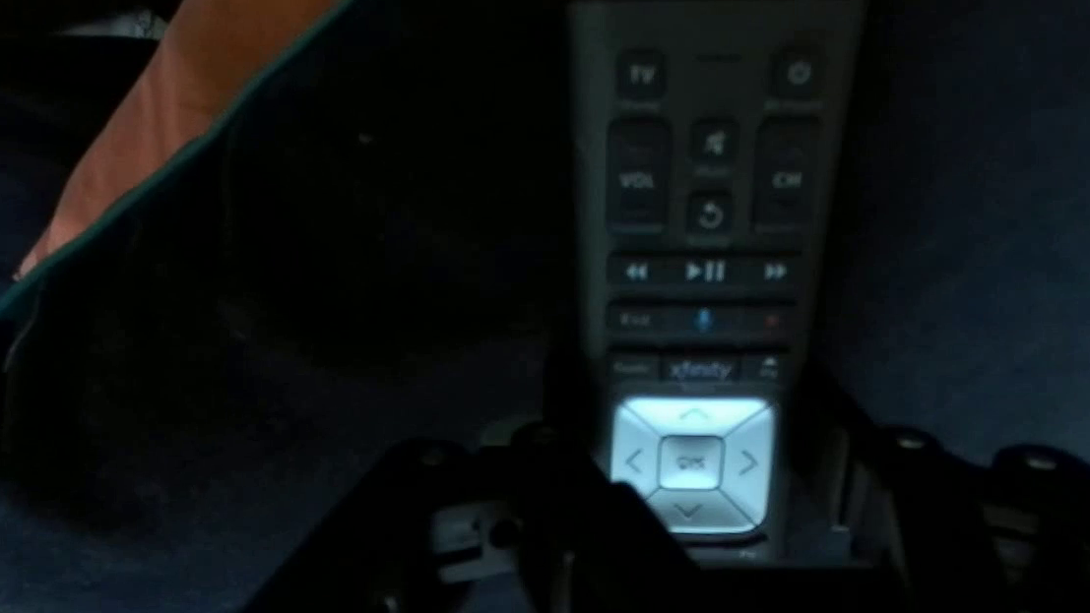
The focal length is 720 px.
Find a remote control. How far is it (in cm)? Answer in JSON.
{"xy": [711, 74], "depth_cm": 12.9}
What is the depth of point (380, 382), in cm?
17.6
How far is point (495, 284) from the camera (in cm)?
17.0
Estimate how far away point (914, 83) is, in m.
0.15
